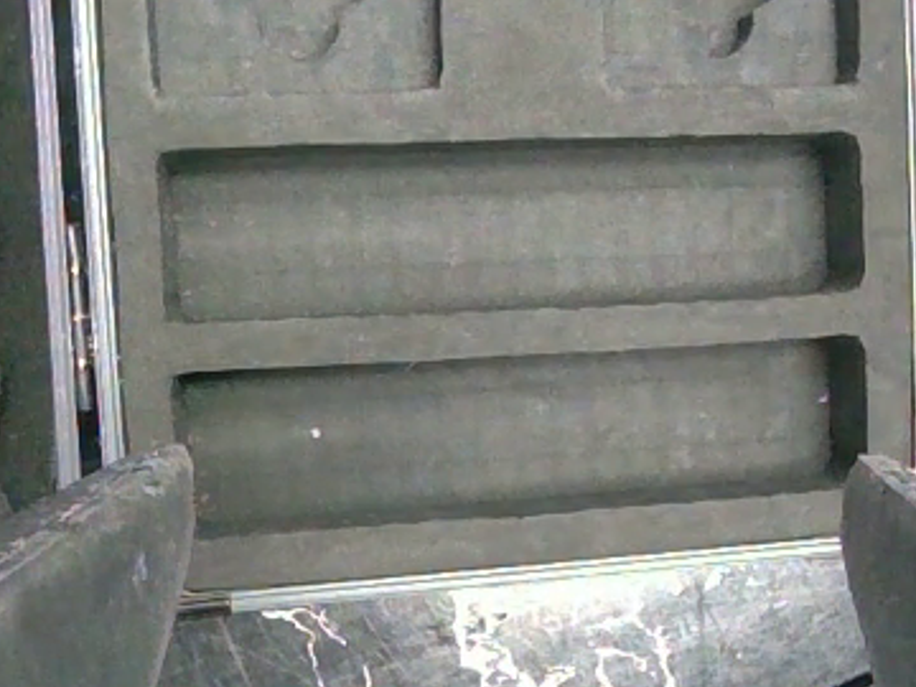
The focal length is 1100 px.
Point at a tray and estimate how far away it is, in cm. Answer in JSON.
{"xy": [515, 54], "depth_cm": 26.4}
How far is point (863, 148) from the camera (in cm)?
28.2
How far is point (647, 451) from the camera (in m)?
0.299
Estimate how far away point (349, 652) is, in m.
0.318
